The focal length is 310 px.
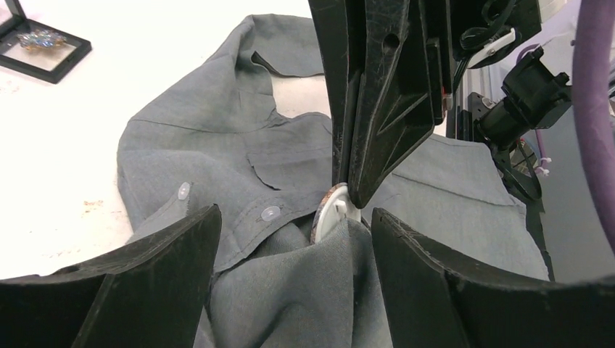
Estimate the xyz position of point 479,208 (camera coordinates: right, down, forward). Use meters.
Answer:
(0.231, 0.040, 0.415)

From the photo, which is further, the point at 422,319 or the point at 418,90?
the point at 418,90

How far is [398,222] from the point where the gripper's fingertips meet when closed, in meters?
0.05

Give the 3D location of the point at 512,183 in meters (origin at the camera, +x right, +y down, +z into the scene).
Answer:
(0.307, 0.007, 0.462)

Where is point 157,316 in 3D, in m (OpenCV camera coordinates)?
(-0.042, 0.039, 0.088)

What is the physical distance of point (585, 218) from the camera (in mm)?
489

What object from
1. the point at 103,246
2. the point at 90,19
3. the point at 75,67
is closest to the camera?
the point at 103,246

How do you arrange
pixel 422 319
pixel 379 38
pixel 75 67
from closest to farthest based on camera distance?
pixel 422 319, pixel 379 38, pixel 75 67

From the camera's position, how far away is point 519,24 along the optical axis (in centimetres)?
24.8

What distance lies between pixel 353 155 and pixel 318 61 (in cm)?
36.9

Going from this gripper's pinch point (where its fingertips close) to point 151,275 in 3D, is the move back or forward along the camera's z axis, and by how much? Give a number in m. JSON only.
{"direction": "back", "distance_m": 0.064}

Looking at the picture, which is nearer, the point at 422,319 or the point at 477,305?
the point at 477,305

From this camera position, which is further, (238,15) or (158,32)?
(238,15)

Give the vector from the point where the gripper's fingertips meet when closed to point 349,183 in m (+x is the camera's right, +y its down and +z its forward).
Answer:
(0.027, -0.014, 0.007)

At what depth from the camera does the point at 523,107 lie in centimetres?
43.6

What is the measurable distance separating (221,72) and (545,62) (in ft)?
1.34

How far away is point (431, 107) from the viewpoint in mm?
185

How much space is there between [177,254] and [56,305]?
0.05 metres

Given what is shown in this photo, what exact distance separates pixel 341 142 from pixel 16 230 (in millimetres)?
278

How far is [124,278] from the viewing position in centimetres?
7.3

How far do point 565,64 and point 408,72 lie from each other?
1.127 ft

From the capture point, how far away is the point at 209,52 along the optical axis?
1.404 ft

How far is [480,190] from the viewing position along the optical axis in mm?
429

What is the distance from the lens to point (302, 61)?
0.47m

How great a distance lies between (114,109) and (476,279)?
1.245ft

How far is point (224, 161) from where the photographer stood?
1.108ft

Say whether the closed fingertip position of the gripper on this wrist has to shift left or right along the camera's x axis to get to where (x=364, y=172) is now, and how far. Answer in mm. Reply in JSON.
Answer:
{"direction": "right", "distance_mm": 34}
